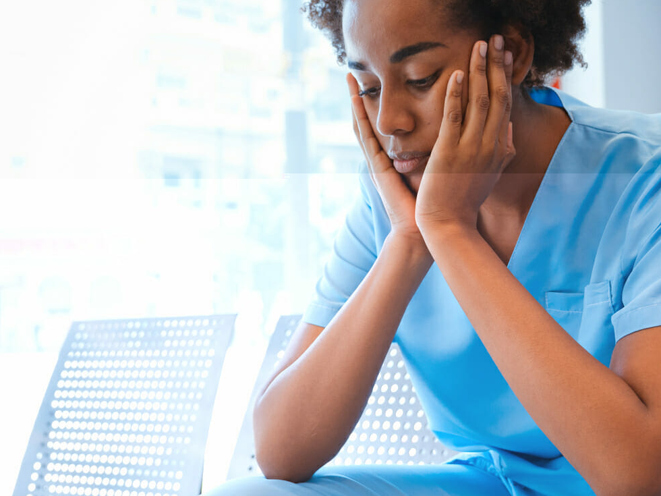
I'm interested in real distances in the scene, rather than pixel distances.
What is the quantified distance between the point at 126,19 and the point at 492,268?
2.32 meters

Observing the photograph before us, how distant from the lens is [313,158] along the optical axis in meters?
3.69

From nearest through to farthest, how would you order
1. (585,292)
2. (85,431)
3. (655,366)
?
(655,366) < (585,292) < (85,431)

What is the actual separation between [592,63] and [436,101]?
112 inches

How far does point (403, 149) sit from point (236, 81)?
2248 millimetres

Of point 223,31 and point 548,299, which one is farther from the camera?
point 223,31

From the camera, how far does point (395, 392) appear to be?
185cm

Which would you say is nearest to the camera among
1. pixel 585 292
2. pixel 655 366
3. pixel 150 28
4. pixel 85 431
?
pixel 655 366

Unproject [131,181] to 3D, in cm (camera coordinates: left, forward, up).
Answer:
(55, 322, 19)

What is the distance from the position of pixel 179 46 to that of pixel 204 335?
1482mm

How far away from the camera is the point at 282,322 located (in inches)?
79.5

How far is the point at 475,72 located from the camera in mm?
1240

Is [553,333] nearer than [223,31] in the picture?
Yes

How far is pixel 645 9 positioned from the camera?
410cm

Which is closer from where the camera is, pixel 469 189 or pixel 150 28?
pixel 469 189

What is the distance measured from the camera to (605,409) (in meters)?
1.01

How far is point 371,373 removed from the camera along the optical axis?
1237 millimetres

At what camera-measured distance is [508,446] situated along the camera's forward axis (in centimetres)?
130

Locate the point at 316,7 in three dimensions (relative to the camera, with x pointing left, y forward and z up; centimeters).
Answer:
(2, 151, 32)

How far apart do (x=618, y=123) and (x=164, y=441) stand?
41.7 inches

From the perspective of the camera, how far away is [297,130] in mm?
3645

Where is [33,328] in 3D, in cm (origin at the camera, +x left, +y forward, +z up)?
(75, 297, -20)

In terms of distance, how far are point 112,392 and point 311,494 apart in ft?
3.50
